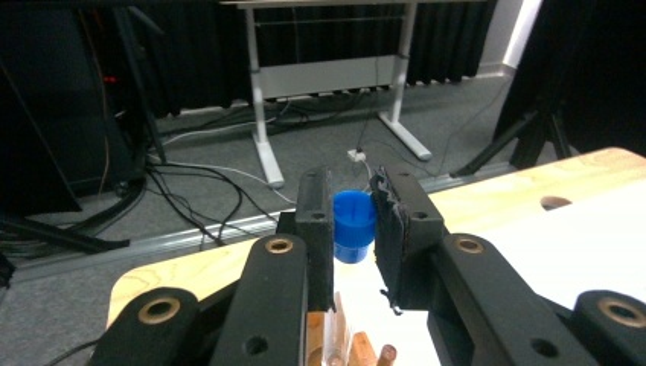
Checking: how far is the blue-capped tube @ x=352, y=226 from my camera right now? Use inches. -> It's roughly 3.7 inches from the lens.
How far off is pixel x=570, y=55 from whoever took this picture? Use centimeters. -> 120.7 centimeters.
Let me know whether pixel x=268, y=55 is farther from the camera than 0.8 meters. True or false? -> true
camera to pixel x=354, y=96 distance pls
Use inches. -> I'd estimate 87.0 inches.
